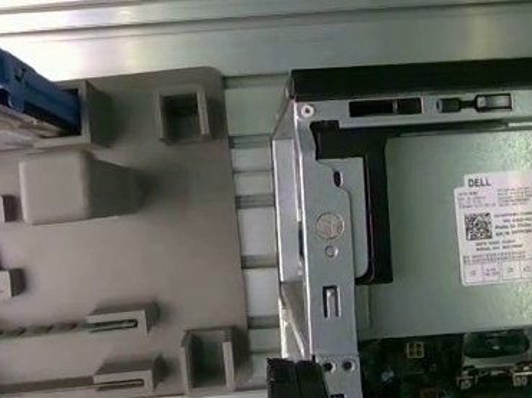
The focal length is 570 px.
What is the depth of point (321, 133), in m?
0.206
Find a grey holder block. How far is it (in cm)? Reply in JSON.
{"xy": [68, 185], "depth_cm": 22.8}
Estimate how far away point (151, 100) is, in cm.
36.9
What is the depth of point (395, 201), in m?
0.215
